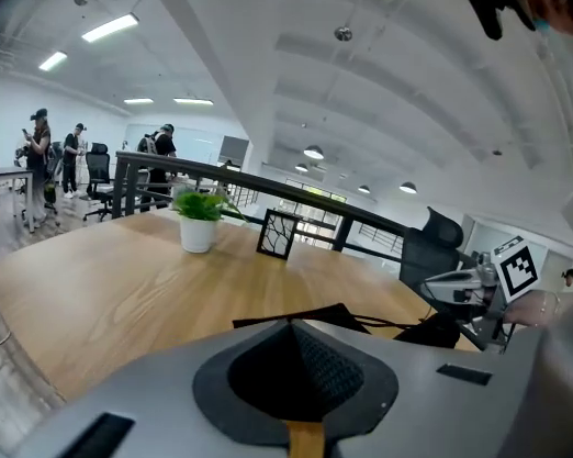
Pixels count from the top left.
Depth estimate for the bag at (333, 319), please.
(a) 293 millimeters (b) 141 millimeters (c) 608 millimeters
a

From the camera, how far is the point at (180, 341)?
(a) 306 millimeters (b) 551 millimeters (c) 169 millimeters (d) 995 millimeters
c

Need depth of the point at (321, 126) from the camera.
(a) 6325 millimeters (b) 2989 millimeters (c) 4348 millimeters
c

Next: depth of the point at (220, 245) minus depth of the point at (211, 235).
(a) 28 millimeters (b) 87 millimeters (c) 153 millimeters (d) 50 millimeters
b

